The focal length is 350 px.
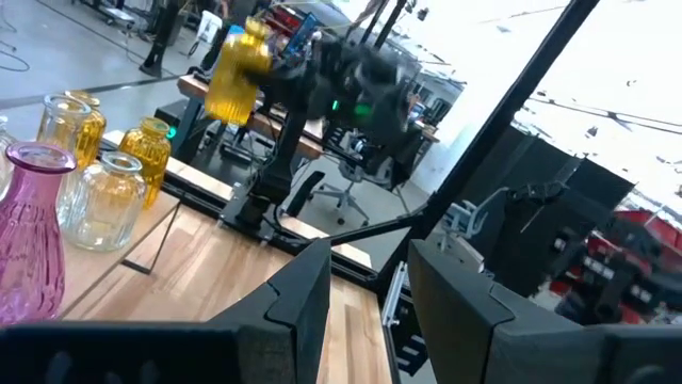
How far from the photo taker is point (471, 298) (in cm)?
6.8

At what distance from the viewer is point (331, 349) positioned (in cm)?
62.4

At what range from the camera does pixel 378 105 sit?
1.480 ft

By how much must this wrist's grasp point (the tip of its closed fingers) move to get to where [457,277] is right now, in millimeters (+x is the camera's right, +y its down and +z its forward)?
(16, 0, -32)

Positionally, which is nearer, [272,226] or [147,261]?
[147,261]

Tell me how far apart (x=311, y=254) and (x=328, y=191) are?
11.333 feet

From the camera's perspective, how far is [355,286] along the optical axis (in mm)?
846

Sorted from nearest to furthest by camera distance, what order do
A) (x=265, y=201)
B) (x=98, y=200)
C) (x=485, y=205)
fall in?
1. (x=98, y=200)
2. (x=265, y=201)
3. (x=485, y=205)

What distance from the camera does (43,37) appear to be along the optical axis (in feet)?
11.23

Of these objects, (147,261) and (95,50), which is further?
(95,50)

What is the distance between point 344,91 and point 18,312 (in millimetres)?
407

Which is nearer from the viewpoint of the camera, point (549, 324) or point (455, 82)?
point (549, 324)

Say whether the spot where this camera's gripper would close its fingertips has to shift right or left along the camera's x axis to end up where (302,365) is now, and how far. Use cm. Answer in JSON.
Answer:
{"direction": "left", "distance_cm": 1.8}

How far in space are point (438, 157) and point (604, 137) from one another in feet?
6.31

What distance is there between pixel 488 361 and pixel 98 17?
246.42 inches

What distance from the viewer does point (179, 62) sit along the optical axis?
4.88 meters

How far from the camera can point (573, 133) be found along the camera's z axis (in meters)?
4.20

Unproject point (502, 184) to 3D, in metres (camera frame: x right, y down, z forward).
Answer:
(1.810, -0.124, 3.909)

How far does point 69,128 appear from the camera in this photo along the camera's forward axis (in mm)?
345

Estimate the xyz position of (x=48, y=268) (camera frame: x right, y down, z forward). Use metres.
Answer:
(-0.213, 0.053, 0.247)

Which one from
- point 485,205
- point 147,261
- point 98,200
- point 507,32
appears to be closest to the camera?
point 98,200

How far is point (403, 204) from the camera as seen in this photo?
473.7 centimetres

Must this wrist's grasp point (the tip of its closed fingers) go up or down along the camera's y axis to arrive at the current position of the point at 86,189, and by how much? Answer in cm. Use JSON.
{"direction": "up", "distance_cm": 2.4}

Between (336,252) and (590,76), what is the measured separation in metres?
4.69

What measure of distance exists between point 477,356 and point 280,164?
710 mm

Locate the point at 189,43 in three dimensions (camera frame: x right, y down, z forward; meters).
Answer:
(-2.354, -2.317, 5.240)

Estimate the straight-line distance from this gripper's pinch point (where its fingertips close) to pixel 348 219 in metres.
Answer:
3.49
